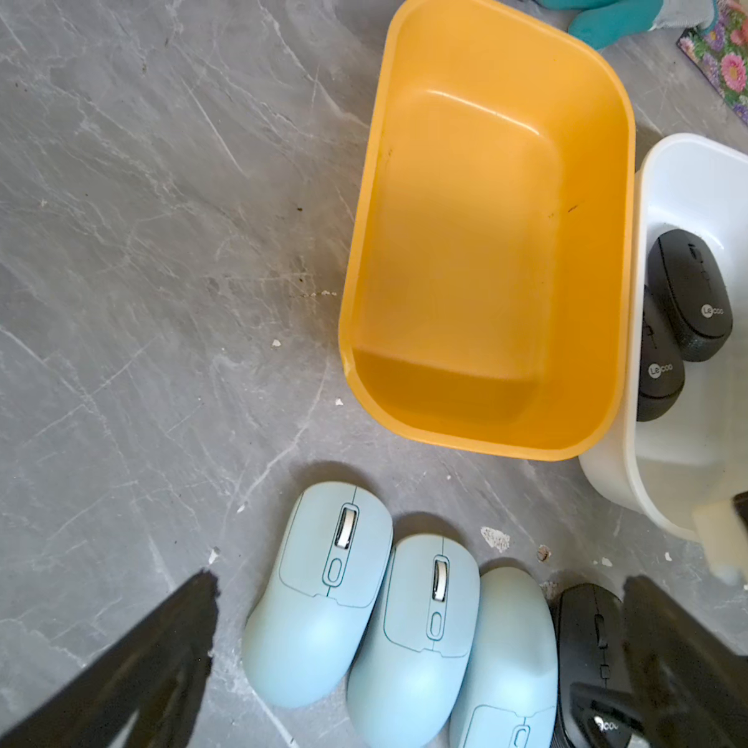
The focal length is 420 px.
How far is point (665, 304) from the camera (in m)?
0.30
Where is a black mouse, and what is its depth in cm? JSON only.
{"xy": [685, 282], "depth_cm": 30.2}
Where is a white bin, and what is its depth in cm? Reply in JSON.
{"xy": [740, 434], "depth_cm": 32.4}
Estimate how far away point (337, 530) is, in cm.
22.0
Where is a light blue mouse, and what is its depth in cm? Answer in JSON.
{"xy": [303, 632], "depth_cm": 20.1}
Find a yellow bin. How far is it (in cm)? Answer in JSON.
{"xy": [486, 318], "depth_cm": 28.8}
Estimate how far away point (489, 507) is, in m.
0.27
